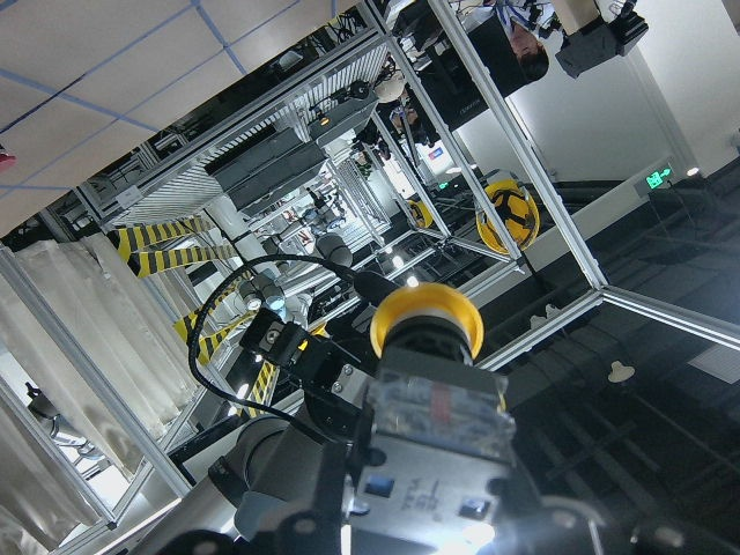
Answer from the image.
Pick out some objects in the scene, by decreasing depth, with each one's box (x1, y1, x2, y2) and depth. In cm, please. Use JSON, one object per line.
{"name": "white curtain", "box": [0, 398, 97, 555], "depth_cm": 195.0}
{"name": "yellow black striped tape", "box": [108, 216, 213, 261], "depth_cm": 190.8}
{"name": "aluminum frame", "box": [0, 246, 191, 496], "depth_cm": 131.4}
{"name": "aluminum frame", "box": [429, 0, 608, 289], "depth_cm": 124.3}
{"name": "red object", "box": [0, 153, 17, 172], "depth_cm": 70.0}
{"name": "yellow round device", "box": [370, 283, 483, 358], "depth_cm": 17.8}

